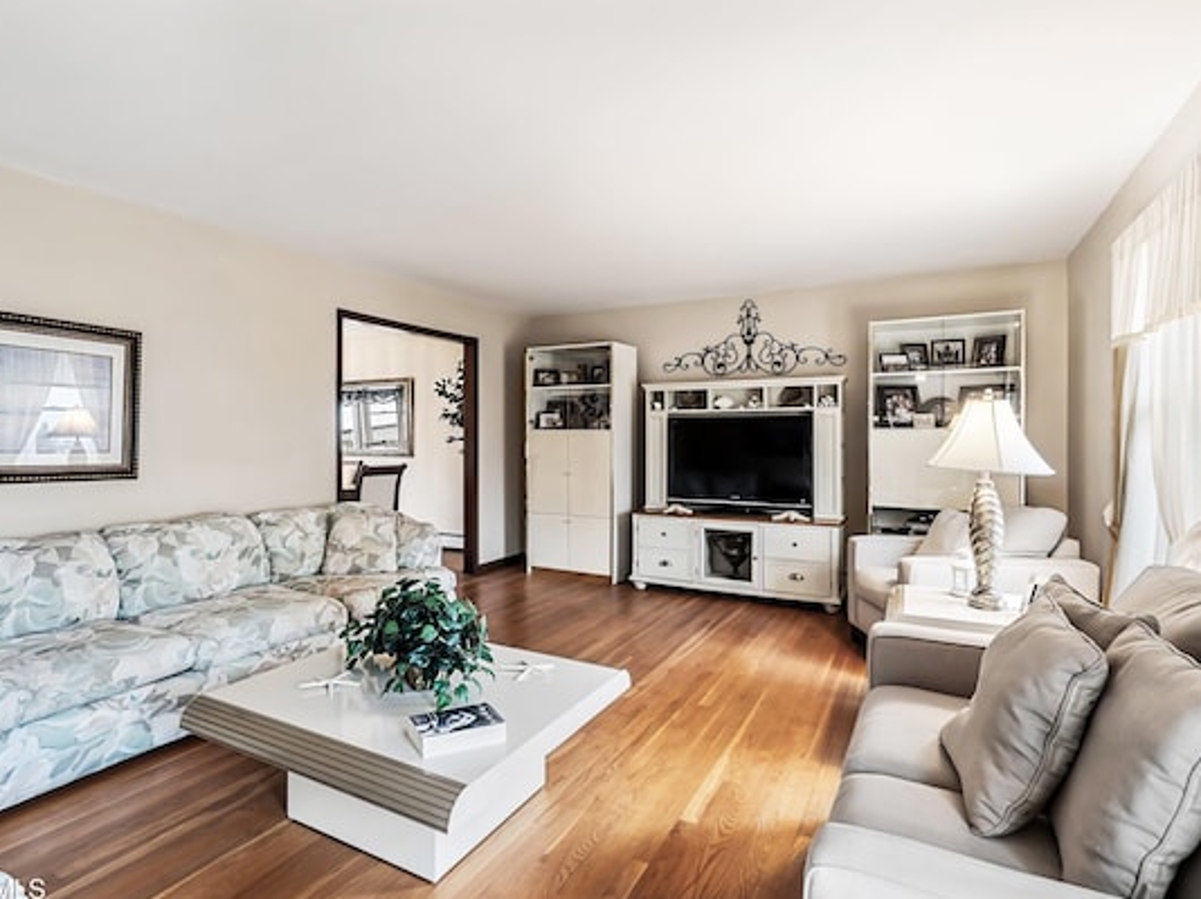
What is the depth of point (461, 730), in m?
1.747
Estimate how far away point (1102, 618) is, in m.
1.494
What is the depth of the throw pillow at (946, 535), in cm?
377.7
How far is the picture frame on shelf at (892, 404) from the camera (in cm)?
473.0
